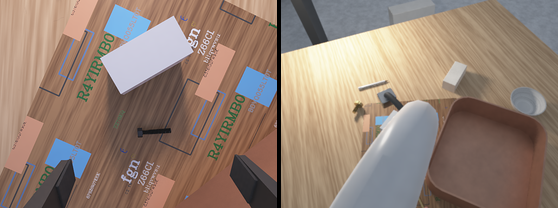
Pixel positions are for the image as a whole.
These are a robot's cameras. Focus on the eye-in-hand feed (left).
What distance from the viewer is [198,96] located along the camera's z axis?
0.20 meters

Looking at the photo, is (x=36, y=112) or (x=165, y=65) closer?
(x=165, y=65)

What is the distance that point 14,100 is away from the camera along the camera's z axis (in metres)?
0.20

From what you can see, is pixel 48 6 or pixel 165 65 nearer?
pixel 165 65

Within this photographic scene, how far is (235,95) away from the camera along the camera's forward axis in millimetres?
204

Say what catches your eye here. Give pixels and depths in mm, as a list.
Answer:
- block (147,55): 157 mm
- bolt (152,131): 196 mm

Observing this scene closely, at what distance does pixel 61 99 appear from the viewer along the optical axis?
7.86 inches

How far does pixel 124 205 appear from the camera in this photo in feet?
0.67

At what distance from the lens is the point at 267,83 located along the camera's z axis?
20.4 centimetres

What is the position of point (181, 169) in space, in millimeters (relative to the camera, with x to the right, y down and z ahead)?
(50, 76, 205)

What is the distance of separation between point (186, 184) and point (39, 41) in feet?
0.76

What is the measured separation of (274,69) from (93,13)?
0.21m

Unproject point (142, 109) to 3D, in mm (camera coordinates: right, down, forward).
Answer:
(4, 6, 202)

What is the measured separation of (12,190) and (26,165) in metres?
0.03

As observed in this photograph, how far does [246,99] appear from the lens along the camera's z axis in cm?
20.4

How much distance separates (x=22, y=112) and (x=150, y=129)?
146mm

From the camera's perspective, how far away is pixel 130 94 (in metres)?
0.20
